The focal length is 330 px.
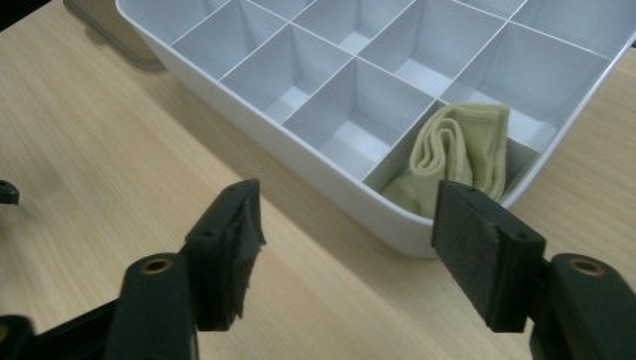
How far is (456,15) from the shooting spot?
0.749 feet

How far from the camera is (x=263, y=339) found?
0.647ft

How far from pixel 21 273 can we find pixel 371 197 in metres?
0.273

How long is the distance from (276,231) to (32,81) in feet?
1.085

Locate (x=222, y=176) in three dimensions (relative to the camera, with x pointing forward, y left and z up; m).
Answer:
(0.254, 0.073, 0.004)

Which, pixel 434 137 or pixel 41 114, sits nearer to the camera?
pixel 434 137

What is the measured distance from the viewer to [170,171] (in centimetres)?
26.5

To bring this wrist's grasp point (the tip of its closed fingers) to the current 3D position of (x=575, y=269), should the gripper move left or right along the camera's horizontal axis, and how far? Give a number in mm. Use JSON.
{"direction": "right", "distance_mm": 41}

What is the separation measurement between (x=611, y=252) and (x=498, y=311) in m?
0.177

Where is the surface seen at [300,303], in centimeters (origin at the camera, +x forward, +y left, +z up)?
(20.3, 1.0, -7.7)

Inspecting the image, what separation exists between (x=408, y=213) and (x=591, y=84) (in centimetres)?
11.2

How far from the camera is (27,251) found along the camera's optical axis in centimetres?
25.1

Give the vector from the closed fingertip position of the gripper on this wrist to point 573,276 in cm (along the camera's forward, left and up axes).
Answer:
(-5.2, -3.9, -1.0)

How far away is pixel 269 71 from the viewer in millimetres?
253

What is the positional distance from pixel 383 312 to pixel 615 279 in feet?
0.485

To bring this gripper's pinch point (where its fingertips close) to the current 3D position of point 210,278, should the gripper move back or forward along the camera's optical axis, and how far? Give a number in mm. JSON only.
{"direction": "back", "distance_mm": 44}

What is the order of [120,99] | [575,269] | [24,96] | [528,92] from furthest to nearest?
[24,96], [120,99], [528,92], [575,269]

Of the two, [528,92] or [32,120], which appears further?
[32,120]

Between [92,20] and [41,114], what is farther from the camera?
[92,20]

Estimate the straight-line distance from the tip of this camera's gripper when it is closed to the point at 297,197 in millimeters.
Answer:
126

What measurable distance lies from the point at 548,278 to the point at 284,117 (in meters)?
0.227

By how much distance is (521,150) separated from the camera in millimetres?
170

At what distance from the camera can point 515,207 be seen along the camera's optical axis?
0.210 meters

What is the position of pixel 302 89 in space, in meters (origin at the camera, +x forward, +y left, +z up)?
(0.279, 0.012, 0.079)

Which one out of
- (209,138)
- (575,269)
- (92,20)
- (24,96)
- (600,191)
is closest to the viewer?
(575,269)

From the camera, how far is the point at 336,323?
0.195 m

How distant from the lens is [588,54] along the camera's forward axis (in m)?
0.188
